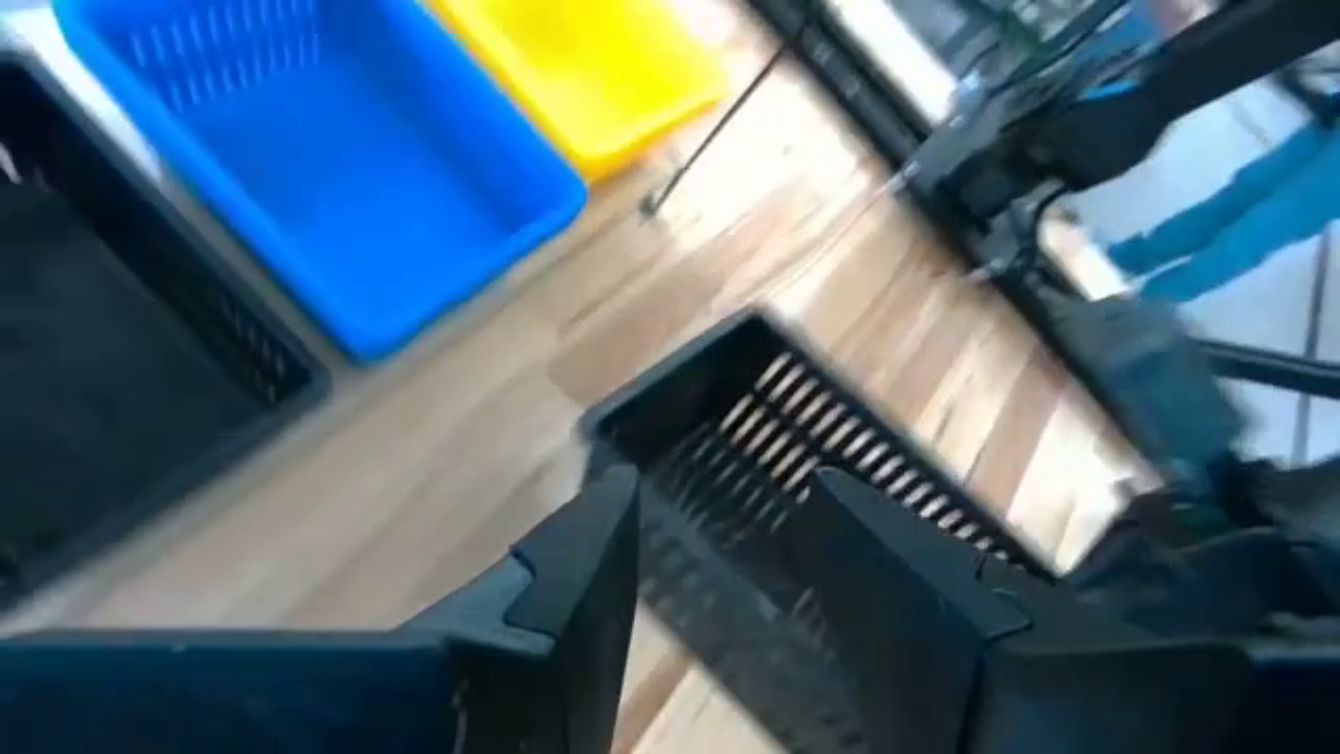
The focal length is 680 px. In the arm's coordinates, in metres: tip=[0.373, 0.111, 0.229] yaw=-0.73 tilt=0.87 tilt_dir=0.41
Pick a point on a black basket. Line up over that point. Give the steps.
Black basket: at (155, 375)
Where the gripper would land: (460, 623)
Offset right in the picture ≈ -0.140 m
Offset up in the picture ≈ 0.089 m
Picture right, in the arm's axes = (cos(yaw), sin(yaw)) = (cos(-0.73), sin(-0.73)) = (0.745, -0.667)
Picture up, in the arm's axes = (-sin(yaw), cos(yaw)) = (0.667, 0.745)
Move = offset right × picture right + offset up × picture up = -0.140 × (0.745, -0.667) + 0.089 × (0.667, 0.745) = (-0.045, 0.160) m
New position = tip + move = (0.373, 0.111) + (-0.045, 0.160) = (0.328, 0.271) m
Distance to move = √((-0.045)² + 0.160²) = 0.166 m
Lined up before moving (within 0.02 m)? 0.166 ≥ 0.02, so no
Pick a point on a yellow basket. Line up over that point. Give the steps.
Yellow basket: at (608, 72)
Where the gripper would land: (460, 623)
Offset right in the picture ≈ 0.037 m
Offset up in the picture ≈ 0.316 m
Picture right, in the arm's axes = (cos(yaw), sin(yaw)) = (cos(-0.73), sin(-0.73)) = (0.745, -0.667)
Picture up, in the arm's axes = (-sin(yaw), cos(yaw)) = (0.667, 0.745)
Move = offset right × picture right + offset up × picture up = 0.037 × (0.745, -0.667) + 0.316 × (0.667, 0.745) = (0.238, 0.211) m
New position = tip + move = (0.373, 0.111) + (0.238, 0.211) = (0.611, 0.322) m
Distance to move = √(0.238² + 0.211²) = 0.318 m
Lined up before moving (within 0.02 m)? 0.318 ≥ 0.02, so no
